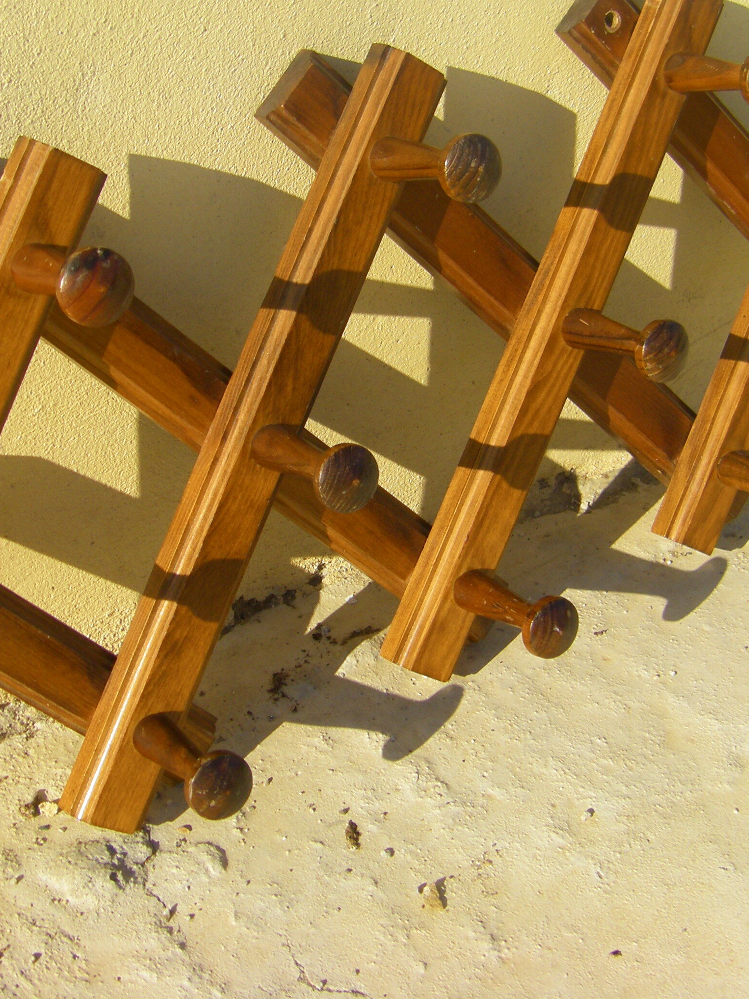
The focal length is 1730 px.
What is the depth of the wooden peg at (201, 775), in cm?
68.3
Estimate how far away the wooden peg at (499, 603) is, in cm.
75.8
